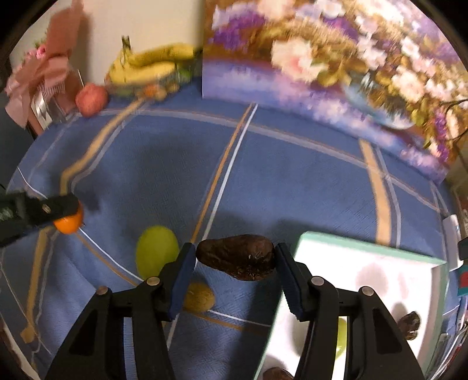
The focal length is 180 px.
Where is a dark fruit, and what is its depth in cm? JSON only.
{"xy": [237, 261], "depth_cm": 10.8}
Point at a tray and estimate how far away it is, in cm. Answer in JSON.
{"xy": [377, 274], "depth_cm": 14.0}
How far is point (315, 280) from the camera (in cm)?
7.1
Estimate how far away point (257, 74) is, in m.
0.226
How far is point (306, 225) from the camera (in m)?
0.167
